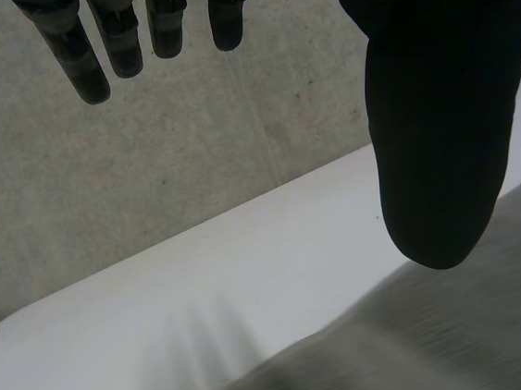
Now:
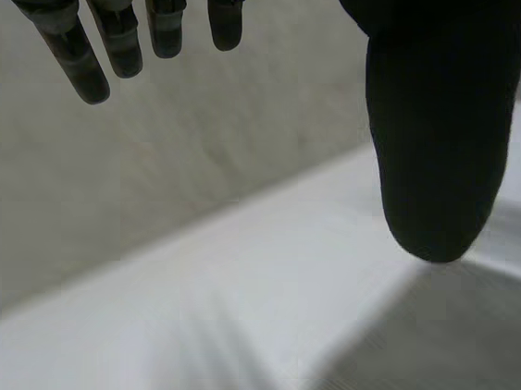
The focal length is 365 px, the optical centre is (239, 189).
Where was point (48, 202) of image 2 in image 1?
[110, 171]
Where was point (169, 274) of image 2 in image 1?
[235, 236]
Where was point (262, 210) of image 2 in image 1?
[321, 178]
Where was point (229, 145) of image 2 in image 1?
[283, 117]
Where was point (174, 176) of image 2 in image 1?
[231, 147]
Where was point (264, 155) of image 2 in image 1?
[318, 128]
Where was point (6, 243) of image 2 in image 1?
[70, 212]
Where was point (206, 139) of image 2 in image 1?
[262, 110]
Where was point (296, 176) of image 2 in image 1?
[350, 150]
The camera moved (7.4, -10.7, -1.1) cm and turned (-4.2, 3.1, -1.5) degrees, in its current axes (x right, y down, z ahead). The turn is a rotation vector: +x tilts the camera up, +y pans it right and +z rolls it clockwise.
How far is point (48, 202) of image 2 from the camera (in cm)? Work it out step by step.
Same point in image 1: (110, 171)
Lens distortion: small
Corrected for the turn = (110, 171) rotated by (4.2, -3.1, 1.5) degrees = (87, 140)
Disparity in y = 140 - 202 = -62 px
Pixels from centre = 140 - 189 = -49 px
Depth = (focal length * move down - pixels from centre * move ahead) / disparity = (365 * (-10.7) - (-49) * (-1.1)) / (-62) = (-3905.5 - 53.9) / (-62) = -3959.4 / (-62) = 63.9 cm
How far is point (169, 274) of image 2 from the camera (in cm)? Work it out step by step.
Same point in image 1: (235, 236)
Lens distortion: small
Corrected for the turn = (235, 236) rotated by (4.2, -3.1, 1.5) degrees = (214, 209)
Disparity in y = 209 - 274 = -65 px
Pixels from centre = 209 - 189 = 20 px
Depth = (focal length * move down - pixels from centre * move ahead) / disparity = (365 * (-10.7) - 20 * (-1.1)) / (-65) = (-3905.5 - (-22)) / (-65) = -3883.5 / (-65) = 59.7 cm
